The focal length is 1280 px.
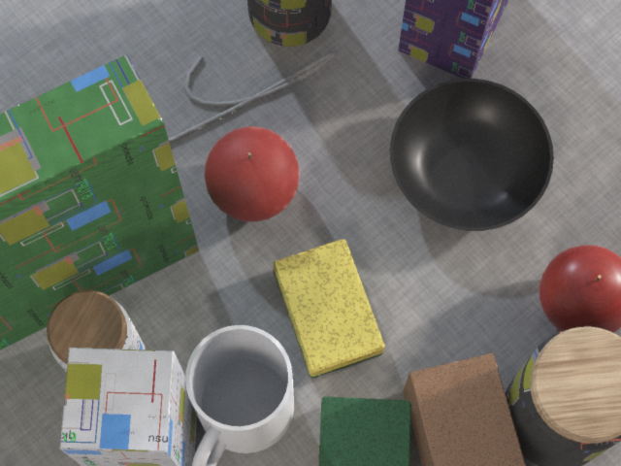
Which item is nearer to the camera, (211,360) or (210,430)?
(210,430)

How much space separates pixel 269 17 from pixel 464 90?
0.581 ft

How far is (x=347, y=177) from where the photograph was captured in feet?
3.581

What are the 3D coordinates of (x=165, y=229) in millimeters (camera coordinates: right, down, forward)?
(-112, -3, 984)

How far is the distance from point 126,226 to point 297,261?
6.47 inches

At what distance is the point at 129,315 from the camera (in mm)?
1054

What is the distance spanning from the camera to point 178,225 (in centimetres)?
99.0

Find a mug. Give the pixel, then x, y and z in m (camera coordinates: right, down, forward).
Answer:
(240, 391), at (-0.057, 0.128, 1.030)

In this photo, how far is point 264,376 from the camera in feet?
3.393

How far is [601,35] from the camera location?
3.718 ft

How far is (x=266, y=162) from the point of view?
3.346ft

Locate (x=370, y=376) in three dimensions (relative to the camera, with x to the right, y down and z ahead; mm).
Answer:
(49, 116, 1038)

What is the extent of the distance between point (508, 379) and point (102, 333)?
0.334m

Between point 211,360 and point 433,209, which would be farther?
point 433,209

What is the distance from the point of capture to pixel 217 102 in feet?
3.636

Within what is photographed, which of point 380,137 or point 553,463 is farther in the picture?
point 380,137

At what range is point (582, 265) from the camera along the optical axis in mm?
997

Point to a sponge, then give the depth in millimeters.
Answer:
(328, 308), 1029 millimeters

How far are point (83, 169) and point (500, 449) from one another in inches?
14.73
